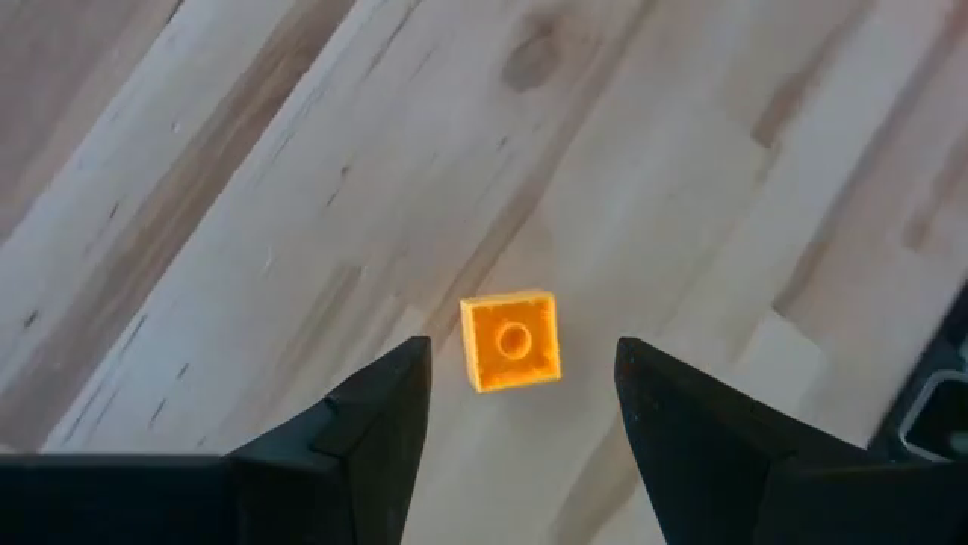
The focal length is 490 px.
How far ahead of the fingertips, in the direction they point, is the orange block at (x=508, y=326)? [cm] About 6.7 centimeters.
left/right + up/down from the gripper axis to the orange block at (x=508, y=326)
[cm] 0.3 centimeters to the left, 2.3 centimeters down.
